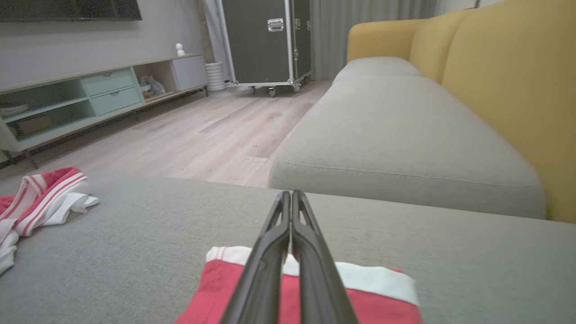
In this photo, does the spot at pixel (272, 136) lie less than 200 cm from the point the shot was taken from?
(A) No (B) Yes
(B) Yes
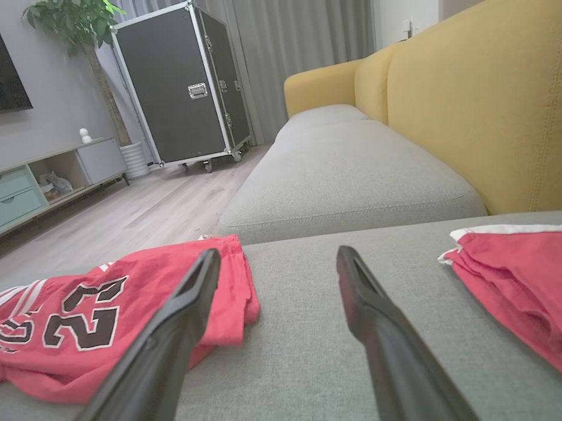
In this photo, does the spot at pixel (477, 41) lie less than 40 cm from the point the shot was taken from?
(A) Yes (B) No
(B) No
